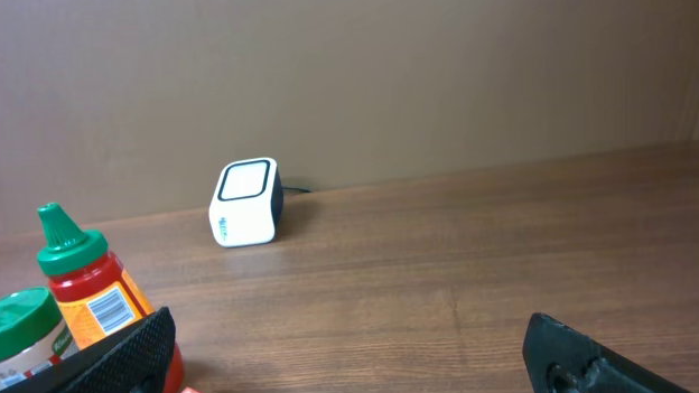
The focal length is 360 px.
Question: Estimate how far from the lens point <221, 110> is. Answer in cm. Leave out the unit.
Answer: 58.7

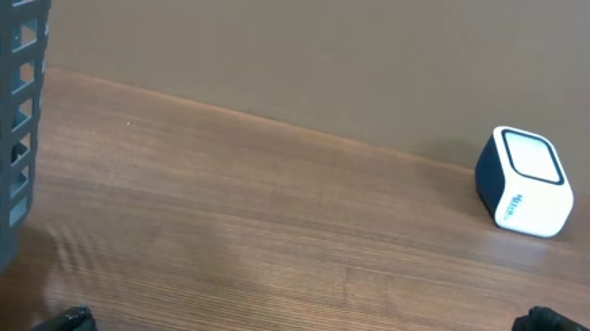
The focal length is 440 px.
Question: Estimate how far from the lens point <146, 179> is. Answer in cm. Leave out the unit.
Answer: 43.5

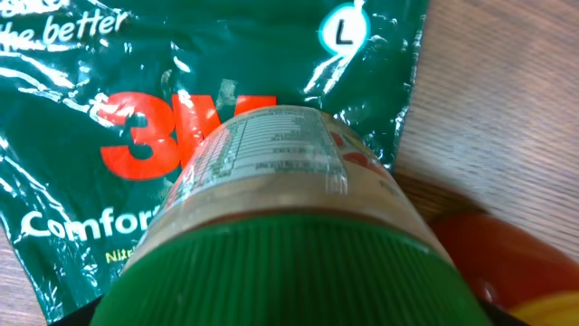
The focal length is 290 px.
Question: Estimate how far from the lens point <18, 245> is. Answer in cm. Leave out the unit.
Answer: 11.2

